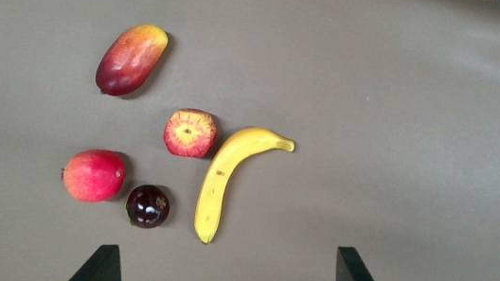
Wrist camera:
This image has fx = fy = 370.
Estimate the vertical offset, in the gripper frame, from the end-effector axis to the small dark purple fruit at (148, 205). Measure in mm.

down: 74

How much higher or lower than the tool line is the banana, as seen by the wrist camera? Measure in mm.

up: 12

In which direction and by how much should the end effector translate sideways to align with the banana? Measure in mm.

right: 10

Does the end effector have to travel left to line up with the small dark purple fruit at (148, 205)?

yes

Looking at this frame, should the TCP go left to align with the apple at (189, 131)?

yes

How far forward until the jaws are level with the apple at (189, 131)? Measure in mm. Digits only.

326

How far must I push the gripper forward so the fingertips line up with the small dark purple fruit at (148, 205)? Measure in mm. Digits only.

330

